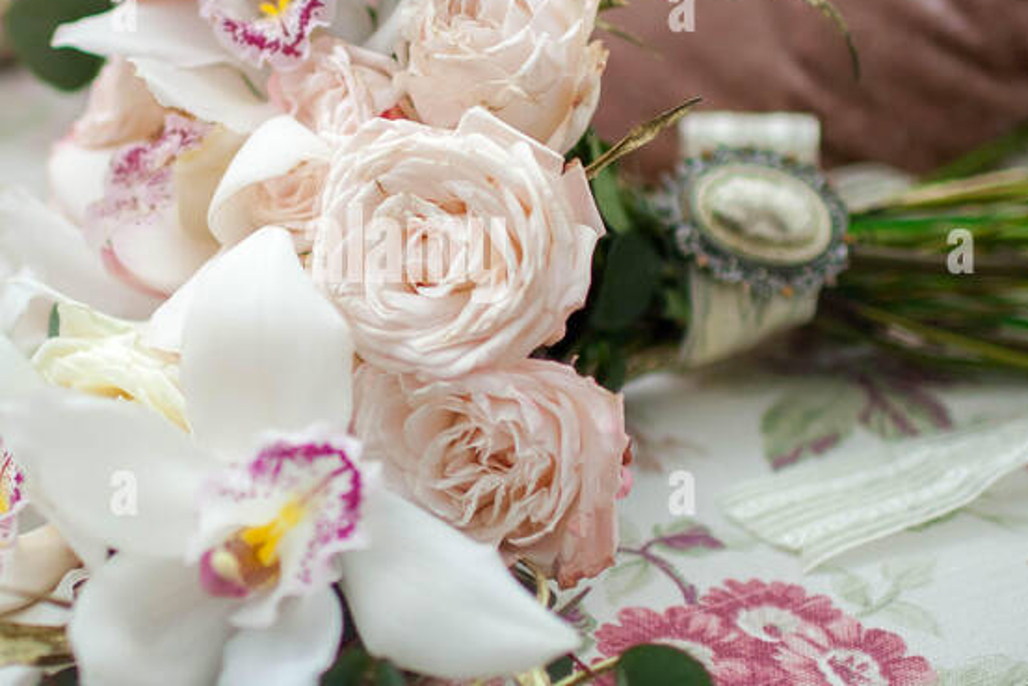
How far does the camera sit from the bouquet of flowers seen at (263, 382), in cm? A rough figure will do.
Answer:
Estimated at 38cm.
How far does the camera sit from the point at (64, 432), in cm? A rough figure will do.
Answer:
Estimated at 37cm.
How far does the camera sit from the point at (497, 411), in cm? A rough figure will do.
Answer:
Estimated at 39cm.
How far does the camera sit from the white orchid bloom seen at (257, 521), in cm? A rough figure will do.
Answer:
Estimated at 37cm.
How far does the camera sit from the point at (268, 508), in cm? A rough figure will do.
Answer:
Estimated at 37cm.
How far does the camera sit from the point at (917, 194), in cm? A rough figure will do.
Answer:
Estimated at 55cm.
